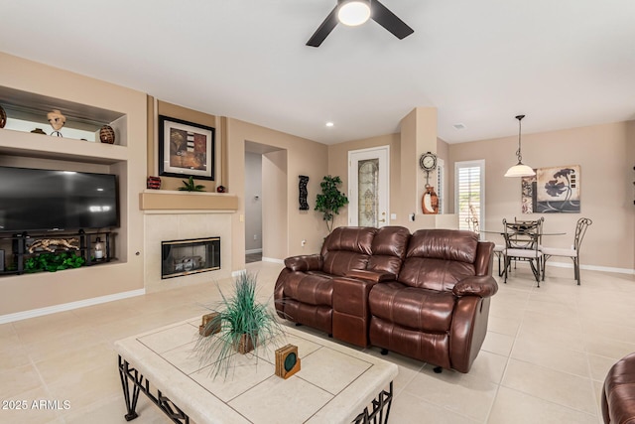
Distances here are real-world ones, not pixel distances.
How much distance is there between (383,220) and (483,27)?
4388mm

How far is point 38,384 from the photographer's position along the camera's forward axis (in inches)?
81.4

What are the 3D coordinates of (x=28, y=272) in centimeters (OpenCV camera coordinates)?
(-339, 71, 345)

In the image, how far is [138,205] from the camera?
13.9 feet

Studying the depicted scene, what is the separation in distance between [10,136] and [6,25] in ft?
3.79

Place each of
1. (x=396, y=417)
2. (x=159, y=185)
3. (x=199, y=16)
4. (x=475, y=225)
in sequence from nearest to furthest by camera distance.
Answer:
1. (x=396, y=417)
2. (x=199, y=16)
3. (x=159, y=185)
4. (x=475, y=225)

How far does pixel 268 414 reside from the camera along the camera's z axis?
1.14 m

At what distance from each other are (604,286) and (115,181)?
7.62 m

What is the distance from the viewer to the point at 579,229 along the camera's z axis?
5133 mm

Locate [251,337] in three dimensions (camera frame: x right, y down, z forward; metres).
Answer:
(-0.36, 0.69, 1.62)

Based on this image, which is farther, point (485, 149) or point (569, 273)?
point (485, 149)

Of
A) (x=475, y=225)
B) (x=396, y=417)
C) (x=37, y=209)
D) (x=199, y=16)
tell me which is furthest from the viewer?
(x=475, y=225)

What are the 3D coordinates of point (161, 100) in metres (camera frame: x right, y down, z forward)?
(-2.44, -1.74, 4.60)

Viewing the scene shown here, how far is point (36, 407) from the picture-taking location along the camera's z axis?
184 cm

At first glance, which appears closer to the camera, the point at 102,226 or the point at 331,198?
the point at 102,226

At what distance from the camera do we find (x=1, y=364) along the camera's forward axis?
234 cm

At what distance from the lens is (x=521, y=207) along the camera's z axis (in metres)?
6.51

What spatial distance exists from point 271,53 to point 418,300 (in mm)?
2880

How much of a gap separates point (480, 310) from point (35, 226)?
15.9ft

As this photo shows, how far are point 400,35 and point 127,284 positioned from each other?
14.7 feet

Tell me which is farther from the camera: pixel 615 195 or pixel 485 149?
pixel 485 149

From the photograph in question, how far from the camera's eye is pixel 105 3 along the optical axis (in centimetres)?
245

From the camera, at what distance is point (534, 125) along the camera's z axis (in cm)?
581
